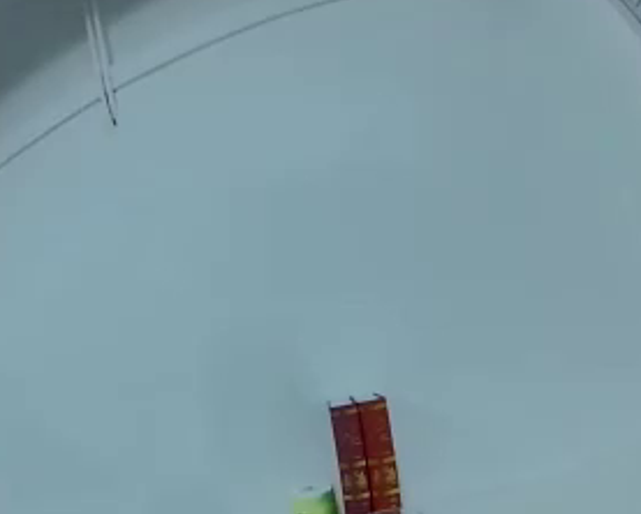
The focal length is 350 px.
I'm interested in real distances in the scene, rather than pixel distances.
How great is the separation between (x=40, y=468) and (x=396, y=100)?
4.794 ft

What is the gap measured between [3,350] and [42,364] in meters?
0.201

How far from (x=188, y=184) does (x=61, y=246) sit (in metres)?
0.443

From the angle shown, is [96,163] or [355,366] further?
[96,163]

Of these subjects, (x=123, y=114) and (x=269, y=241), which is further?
(x=123, y=114)

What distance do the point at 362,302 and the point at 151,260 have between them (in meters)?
0.536

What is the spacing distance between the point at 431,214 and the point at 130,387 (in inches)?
33.52

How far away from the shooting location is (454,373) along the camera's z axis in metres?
0.791

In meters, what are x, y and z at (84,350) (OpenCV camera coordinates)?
(-0.634, 0.233, 0.790)

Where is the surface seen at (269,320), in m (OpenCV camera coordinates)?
(-0.112, 0.144, 0.819)

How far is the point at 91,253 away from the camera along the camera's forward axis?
877 millimetres

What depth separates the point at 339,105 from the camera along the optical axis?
99.0 centimetres

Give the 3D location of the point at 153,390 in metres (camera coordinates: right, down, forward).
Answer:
(-0.399, 0.323, 0.761)

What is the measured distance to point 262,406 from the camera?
0.758 meters

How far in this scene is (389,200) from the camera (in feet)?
2.974

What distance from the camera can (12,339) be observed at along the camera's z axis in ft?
2.617

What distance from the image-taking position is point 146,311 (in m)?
0.824

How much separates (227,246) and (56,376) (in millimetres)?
629

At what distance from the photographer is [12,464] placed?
0.666 meters

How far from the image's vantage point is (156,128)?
3.258ft

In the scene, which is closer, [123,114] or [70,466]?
[70,466]
